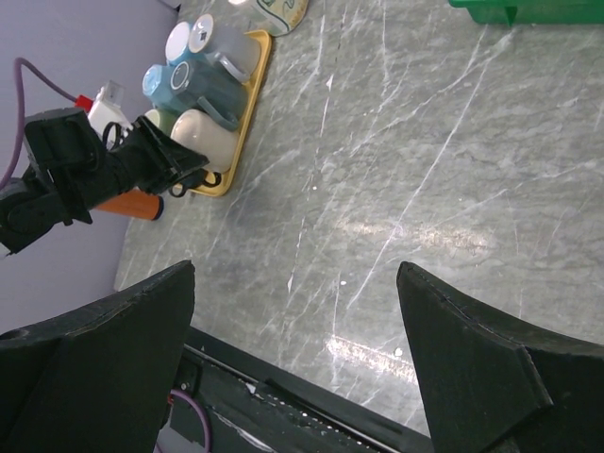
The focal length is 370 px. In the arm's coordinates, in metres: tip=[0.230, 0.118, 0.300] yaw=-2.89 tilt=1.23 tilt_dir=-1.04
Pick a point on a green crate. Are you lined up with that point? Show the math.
Green crate: pixel (519, 13)
Where the gripper would land if lowered straight down: (483, 302)
Offset right in the image ≈ 0.072 m
Offset up in the image ≈ 0.290 m
Image right, in the arm's axes = (cos(yaw), sin(yaw)) = (cos(-2.89), sin(-2.89)) = (-0.969, -0.249)
Image up, in the arm's axes = (-sin(yaw), cos(yaw)) = (0.249, -0.969)
Move = offset right × image right + offset up × image up = 0.072 × (-0.969, -0.249) + 0.290 × (0.249, -0.969) = (0.002, -0.299) m
Goal = tip + move = (0.230, 0.118) + (0.002, -0.299) = (0.232, -0.181) m
Distance to move = √(0.002² + (-0.299)²) = 0.299 m
Lined up (within 0.02 m)? 0.299 ≥ 0.02, so no
